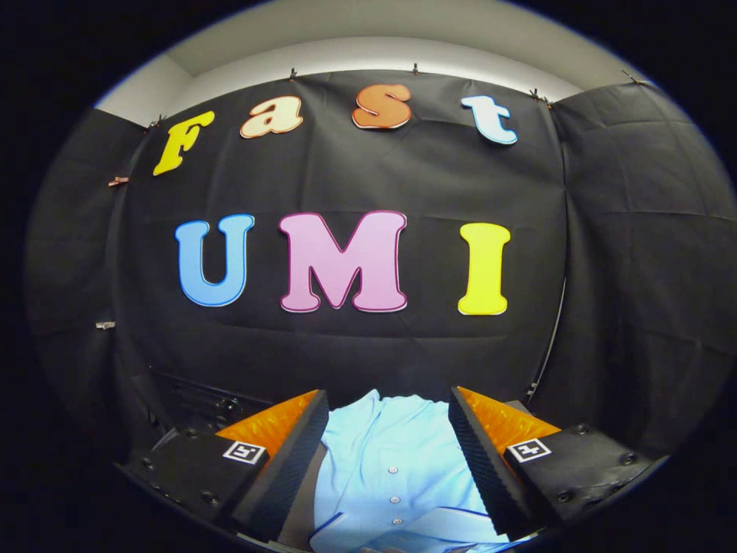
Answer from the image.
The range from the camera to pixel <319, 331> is 67 centimeters.
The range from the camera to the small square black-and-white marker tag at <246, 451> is 6 centimeters.
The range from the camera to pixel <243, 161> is 68 centimeters.
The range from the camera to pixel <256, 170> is 68 centimeters.
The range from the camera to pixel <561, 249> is 65 centimeters.
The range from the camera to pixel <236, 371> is 68 centimeters.
